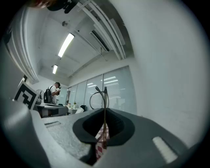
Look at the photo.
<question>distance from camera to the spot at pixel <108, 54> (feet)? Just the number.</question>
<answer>7.7</answer>
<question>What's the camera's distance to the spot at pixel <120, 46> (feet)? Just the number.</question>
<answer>4.3</answer>
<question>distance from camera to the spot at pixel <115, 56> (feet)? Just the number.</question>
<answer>6.6</answer>
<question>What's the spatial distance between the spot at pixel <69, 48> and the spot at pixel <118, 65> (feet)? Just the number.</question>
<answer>7.9</answer>
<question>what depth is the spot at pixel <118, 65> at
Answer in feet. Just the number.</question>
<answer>5.8</answer>
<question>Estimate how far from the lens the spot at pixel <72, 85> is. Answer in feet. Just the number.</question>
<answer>12.0</answer>
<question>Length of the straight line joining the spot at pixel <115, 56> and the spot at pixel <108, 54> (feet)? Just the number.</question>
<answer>1.8</answer>
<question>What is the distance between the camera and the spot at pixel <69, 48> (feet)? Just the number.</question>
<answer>5.6</answer>
